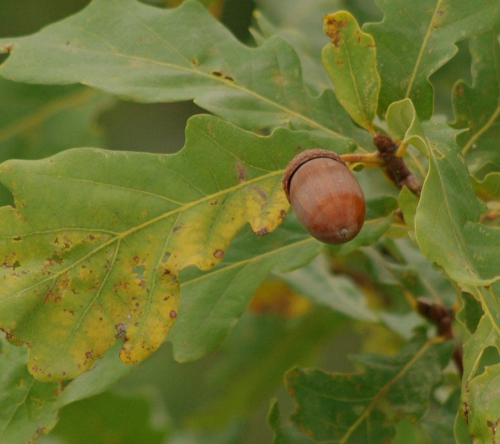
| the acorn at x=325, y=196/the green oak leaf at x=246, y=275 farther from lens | the green oak leaf |
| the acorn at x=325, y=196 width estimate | 0.016 m |
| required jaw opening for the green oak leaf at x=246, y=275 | 0.041 m |
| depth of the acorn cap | 0.247 m |
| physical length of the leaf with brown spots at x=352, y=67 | 0.032 m |
